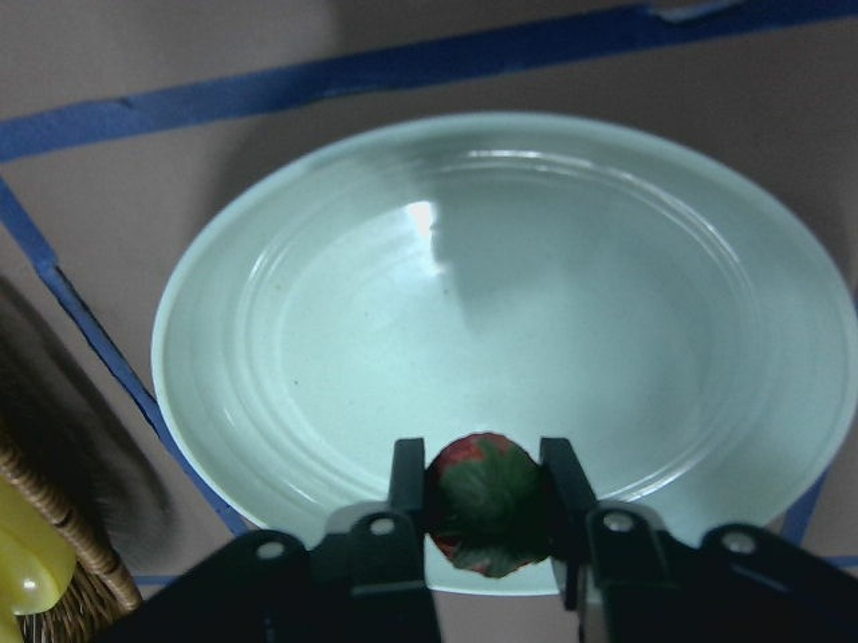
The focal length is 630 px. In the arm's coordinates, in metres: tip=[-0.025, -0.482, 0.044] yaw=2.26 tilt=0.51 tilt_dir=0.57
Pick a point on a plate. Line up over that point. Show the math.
Plate: pixel (528, 277)
Going straight down, the gripper lands at: (488, 355)
Error right in the picture ~ 0.011 m
Error up in the picture ~ 0.030 m
Picture right, in the arm's axes = (cos(yaw), sin(yaw)) = (cos(2.26), sin(2.26)) = (-0.636, 0.772)
Picture up, in the arm's axes = (-sin(yaw), cos(yaw)) = (-0.772, -0.636)
Move = error right * picture right + error up * picture up = 0.011 * (-0.636, 0.772) + 0.030 * (-0.772, -0.636) = (-0.030, -0.011) m
Target = tip + move = (-0.025, -0.482) + (-0.030, -0.011) = (-0.055, -0.493) m
Length of the move = sqrt((-0.030)**2 + (-0.011)**2) = 0.032 m
Already lined up (within 0.02 m)? 0.032 >= 0.02, so no
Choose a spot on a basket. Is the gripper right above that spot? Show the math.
Basket: pixel (75, 612)
Going straight down, the gripper lands at: (488, 355)
Error right in the picture ~ -0.192 m
Error up in the picture ~ -0.166 m
Picture right, in the arm's axes = (cos(yaw), sin(yaw)) = (cos(2.26), sin(2.26)) = (-0.636, 0.772)
Picture up, in the arm's axes = (-sin(yaw), cos(yaw)) = (-0.772, -0.636)
Move = error right * picture right + error up * picture up = -0.192 * (-0.636, 0.772) + (-0.166) * (-0.772, -0.636) = (0.250, -0.043) m
Target = tip + move = (-0.025, -0.482) + (0.250, -0.043) = (0.225, -0.525) m
Length of the move = sqrt(0.250**2 + (-0.043)**2) = 0.254 m
Lined up (within 0.02 m)? 0.254 >= 0.02, so no
